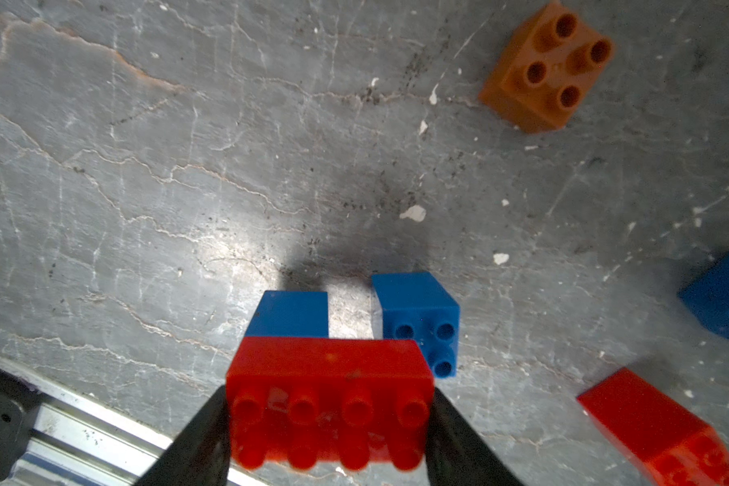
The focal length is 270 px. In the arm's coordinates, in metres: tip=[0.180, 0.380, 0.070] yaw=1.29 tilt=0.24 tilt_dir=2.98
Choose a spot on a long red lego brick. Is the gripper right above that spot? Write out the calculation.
Long red lego brick: pixel (329, 379)
Where the gripper would land: (332, 399)
Offset right in the picture ≈ -0.001 m
Offset up in the picture ≈ 0.016 m
Picture right, in the arm's axes = (cos(yaw), sin(yaw)) = (cos(1.29), sin(1.29)) = (0.277, 0.961)
Picture up, in the arm's axes = (-sin(yaw), cos(yaw)) = (-0.961, 0.277)
Move = offset right · picture right + offset up · picture up = -0.001 · (0.277, 0.961) + 0.016 · (-0.961, 0.277) = (-0.016, 0.003) m
New position = tip + move = (0.180, 0.380) + (-0.016, 0.003) = (0.164, 0.383) m
Length of the move = √((-0.016)² + 0.003²) = 0.016 m
Lined up (within 0.02 m)? 0.016 < 0.02, so yes
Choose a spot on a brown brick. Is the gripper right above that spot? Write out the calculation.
Brown brick: pixel (546, 67)
Where the gripper would land: (332, 399)
Offset right in the picture ≈ 0.079 m
Offset up in the picture ≈ 0.109 m
Picture right, in the arm's axes = (cos(yaw), sin(yaw)) = (cos(1.29), sin(1.29)) = (0.277, 0.961)
Picture up, in the arm's axes = (-sin(yaw), cos(yaw)) = (-0.961, 0.277)
Move = offset right · picture right + offset up · picture up = 0.079 · (0.277, 0.961) + 0.109 · (-0.961, 0.277) = (-0.083, 0.106) m
New position = tip + move = (0.180, 0.380) + (-0.083, 0.106) = (0.097, 0.486) m
Length of the move = √((-0.083)² + 0.106²) = 0.135 m
Lined up (within 0.02 m)? 0.135 ≥ 0.02, so no
